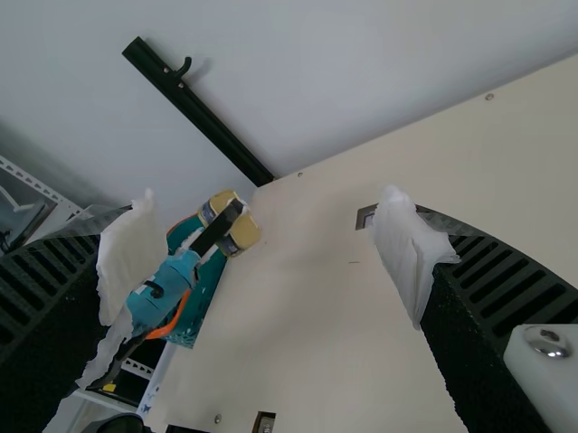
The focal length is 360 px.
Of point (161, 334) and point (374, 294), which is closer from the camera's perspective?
point (374, 294)

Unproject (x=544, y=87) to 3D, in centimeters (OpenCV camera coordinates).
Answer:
(41.2, -20.9, 56.5)

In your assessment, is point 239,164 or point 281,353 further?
point 239,164

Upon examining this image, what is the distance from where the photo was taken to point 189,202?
122.4 cm

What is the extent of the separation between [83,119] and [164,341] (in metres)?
0.862

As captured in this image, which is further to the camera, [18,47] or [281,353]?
[18,47]

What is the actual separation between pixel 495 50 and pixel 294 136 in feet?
1.486

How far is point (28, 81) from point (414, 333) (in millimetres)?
1145

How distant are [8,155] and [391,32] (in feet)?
4.485

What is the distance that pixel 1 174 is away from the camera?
1.152 metres

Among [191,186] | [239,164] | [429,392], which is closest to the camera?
[429,392]

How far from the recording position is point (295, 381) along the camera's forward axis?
20.97 inches

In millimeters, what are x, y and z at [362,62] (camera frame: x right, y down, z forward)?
(147, -309, 710)

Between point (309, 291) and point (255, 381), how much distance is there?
0.173 m

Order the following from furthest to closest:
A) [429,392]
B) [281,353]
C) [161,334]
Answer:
[161,334] > [281,353] > [429,392]

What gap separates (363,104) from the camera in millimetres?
778

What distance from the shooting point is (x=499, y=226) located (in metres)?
0.473

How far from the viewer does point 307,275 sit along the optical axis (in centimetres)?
65.6

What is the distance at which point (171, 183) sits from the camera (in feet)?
3.829

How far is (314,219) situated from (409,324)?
326mm

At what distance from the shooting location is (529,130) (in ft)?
1.749

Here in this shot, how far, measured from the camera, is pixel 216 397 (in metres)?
0.616

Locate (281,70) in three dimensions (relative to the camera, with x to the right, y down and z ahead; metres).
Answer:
(-0.016, -0.316, 0.767)
